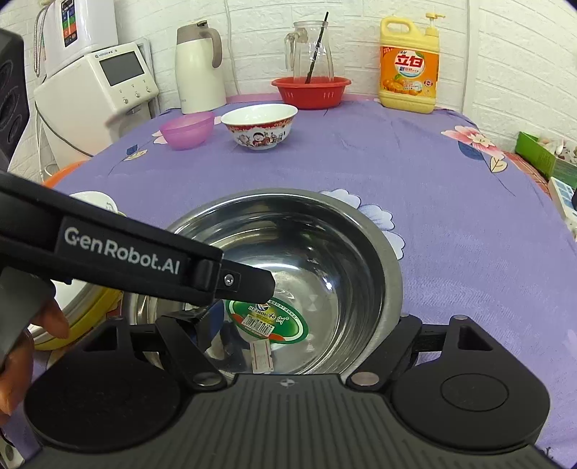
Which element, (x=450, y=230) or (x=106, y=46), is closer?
(x=450, y=230)

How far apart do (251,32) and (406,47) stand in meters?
0.42

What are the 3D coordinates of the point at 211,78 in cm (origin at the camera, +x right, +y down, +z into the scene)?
(-20.8, -41.3, 59.9)

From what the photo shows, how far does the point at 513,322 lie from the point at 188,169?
1.326ft

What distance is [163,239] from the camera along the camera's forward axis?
0.215 feet

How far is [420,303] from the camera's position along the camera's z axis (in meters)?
0.17

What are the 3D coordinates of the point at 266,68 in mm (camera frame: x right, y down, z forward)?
(-68, -478, 661)

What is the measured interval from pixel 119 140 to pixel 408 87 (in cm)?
70.9

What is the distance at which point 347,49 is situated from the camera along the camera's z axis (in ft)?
1.90

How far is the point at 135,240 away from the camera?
0.06 metres

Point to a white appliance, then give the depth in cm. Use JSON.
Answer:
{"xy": [97, 94], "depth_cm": 52.9}

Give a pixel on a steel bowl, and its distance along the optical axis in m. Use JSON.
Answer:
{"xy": [317, 253], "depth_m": 0.161}

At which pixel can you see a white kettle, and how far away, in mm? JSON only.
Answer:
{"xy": [197, 65], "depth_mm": 561}

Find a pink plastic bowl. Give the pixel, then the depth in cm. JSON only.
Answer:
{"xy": [186, 129], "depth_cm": 38.3}

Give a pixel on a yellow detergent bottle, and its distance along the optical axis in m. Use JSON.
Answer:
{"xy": [409, 69], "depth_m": 0.485}

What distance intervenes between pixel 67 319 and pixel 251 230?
145mm

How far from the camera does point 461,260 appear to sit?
0.19m

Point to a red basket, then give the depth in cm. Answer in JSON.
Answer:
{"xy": [311, 92], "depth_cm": 51.4}

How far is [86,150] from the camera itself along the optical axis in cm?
66.6

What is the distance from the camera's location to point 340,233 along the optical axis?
0.485ft

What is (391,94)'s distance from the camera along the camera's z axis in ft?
1.79

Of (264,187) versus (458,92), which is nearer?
(264,187)

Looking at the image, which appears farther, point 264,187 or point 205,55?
point 205,55
